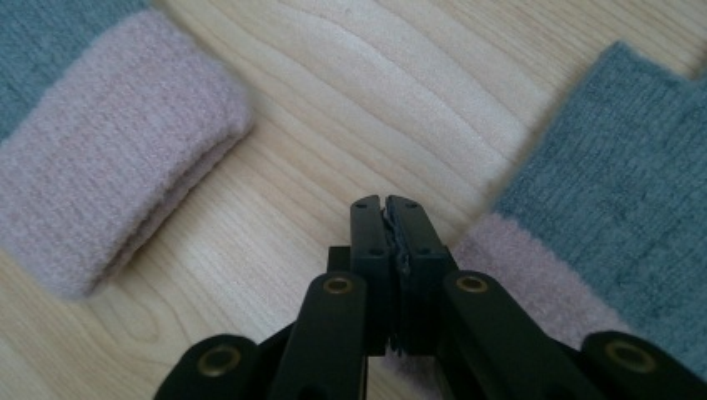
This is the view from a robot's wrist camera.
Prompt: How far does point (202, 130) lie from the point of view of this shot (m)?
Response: 0.105 m

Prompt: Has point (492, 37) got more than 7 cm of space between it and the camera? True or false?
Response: true

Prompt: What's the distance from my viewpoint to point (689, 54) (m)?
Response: 0.115 m

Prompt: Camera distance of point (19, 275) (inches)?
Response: 4.7 in

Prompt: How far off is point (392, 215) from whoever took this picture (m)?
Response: 0.094 m

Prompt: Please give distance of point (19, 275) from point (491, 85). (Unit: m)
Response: 0.167 m

